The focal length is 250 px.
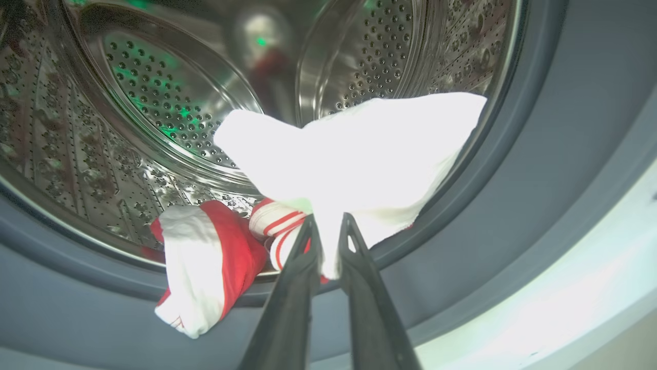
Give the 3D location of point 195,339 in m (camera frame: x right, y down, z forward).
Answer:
(-0.095, 0.116, 0.182)

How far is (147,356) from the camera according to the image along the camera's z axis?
160 millimetres

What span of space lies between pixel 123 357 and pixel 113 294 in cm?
4.4

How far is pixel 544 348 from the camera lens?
0.496 feet

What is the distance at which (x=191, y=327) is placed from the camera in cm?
17.7

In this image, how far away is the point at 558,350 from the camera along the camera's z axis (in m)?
0.151

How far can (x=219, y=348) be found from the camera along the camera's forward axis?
0.602ft

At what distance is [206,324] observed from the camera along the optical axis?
186 millimetres

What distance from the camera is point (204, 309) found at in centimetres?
18.7

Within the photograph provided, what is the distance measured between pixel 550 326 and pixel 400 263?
0.092 metres

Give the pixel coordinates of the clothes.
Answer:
[359,154]

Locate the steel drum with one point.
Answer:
(154, 113)

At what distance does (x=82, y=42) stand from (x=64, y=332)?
301 millimetres

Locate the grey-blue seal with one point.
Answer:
(487, 205)

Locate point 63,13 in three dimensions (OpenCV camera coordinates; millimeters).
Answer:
(-274, -176, 243)

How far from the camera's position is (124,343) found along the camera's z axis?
0.159m
